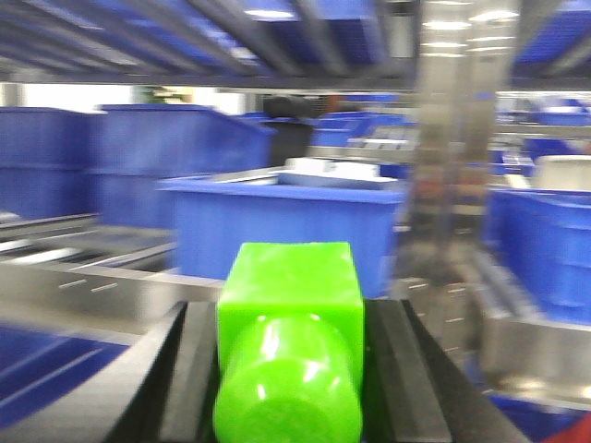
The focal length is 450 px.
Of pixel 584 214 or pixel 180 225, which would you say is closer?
pixel 584 214

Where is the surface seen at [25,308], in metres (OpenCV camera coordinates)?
(-0.428, 0.180, 0.762)

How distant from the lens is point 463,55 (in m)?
0.670

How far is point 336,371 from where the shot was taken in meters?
0.088

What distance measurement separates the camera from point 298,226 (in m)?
0.688

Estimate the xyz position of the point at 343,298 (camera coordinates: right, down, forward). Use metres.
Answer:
(0.013, 0.021, 0.098)

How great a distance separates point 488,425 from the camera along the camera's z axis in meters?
0.074

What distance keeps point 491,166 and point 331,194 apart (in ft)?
0.790

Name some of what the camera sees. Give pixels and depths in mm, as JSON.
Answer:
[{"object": "blue bin", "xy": [277, 231], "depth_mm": 697}, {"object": "green block", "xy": [290, 305], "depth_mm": 95}]

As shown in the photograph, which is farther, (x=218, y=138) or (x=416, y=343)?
(x=218, y=138)

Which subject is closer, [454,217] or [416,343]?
[416,343]

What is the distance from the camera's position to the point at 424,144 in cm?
68.1

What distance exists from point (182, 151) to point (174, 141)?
0.029 meters

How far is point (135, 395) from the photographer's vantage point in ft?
0.256

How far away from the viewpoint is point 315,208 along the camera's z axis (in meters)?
0.676

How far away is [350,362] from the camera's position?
0.309 ft

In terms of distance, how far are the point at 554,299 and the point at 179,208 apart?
1.843 feet
